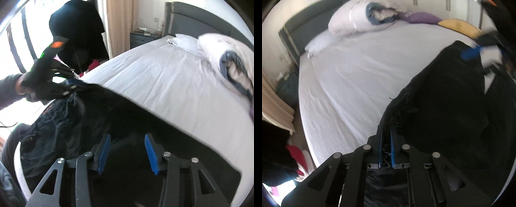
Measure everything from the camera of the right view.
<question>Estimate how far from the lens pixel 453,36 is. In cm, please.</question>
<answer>43.3 centimetres.</answer>
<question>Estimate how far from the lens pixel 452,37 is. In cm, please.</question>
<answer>42.7 centimetres.</answer>
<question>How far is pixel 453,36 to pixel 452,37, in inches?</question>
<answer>0.9 inches.</answer>
